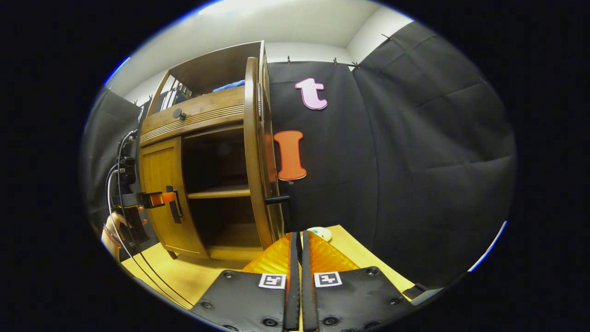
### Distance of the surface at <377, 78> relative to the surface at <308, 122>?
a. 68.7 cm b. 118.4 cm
a. 68.7 cm

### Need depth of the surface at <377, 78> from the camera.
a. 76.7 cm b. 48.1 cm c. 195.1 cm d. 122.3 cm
a. 76.7 cm

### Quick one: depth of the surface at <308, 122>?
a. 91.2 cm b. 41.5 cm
a. 91.2 cm

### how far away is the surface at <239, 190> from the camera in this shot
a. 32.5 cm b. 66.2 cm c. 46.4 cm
c. 46.4 cm

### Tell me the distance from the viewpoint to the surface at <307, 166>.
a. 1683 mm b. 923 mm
b. 923 mm

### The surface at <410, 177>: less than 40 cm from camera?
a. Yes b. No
b. No

